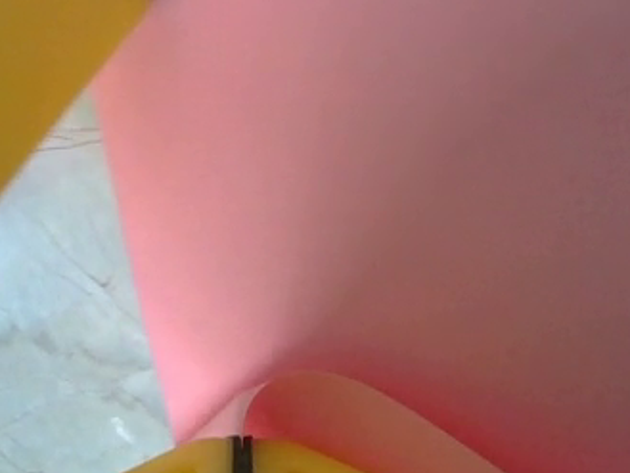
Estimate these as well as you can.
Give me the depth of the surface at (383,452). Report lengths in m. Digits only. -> 0.083
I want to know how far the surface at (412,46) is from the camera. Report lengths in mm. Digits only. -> 65
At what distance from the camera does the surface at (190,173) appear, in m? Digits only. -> 0.091
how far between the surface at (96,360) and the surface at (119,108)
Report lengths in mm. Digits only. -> 54
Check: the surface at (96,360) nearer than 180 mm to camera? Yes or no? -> yes
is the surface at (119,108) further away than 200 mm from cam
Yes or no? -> no
